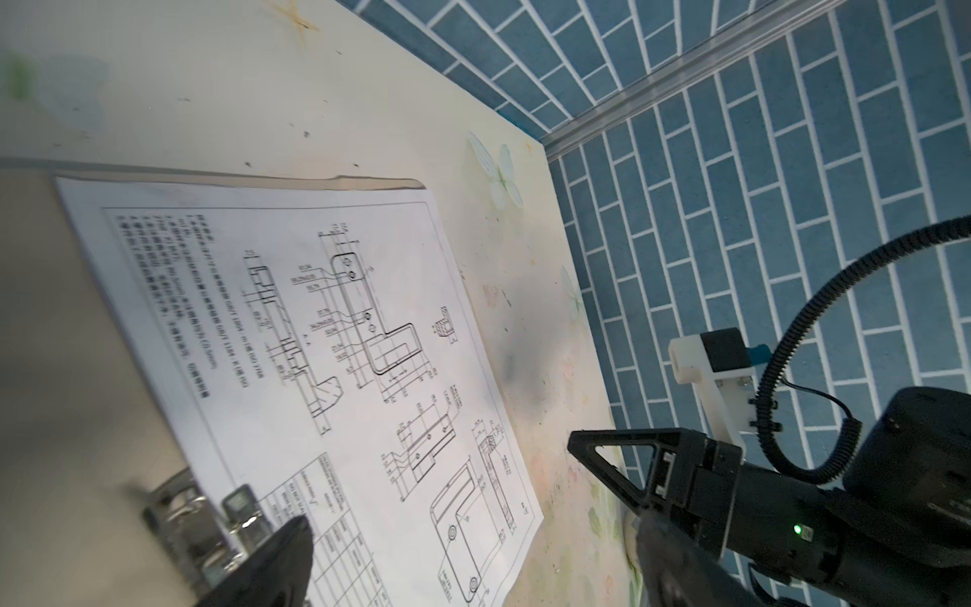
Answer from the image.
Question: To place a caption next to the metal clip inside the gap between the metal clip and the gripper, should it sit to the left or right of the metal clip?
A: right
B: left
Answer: A

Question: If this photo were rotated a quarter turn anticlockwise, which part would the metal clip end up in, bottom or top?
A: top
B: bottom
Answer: B

